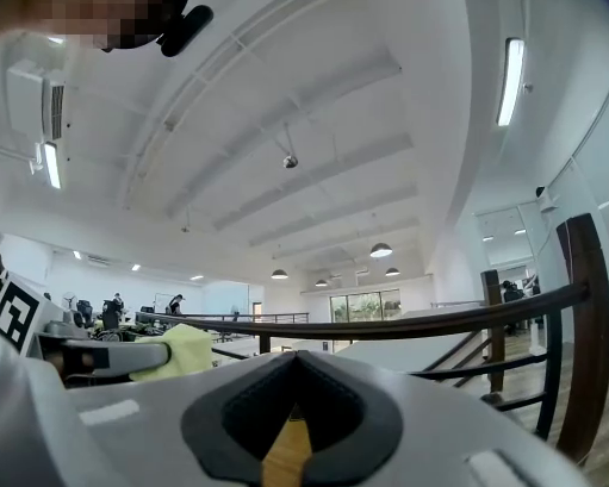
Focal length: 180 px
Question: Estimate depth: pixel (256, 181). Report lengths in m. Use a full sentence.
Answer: The range from the camera to pixel (256, 181) is 3.79 m.

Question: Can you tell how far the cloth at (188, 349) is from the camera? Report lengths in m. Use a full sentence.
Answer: The camera is separated from the cloth at (188, 349) by 0.15 m.

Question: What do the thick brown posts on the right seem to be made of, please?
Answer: They seem to be made of dark wood.

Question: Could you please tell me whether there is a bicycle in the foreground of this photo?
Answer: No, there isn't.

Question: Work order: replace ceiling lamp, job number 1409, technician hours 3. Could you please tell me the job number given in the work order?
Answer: The job number is 1409.

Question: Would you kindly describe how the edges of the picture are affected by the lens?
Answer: Curved by wide-angle distortion.

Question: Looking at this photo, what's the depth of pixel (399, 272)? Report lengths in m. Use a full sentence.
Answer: Measured from the camera, pixel (399, 272) is 5.84 m away.

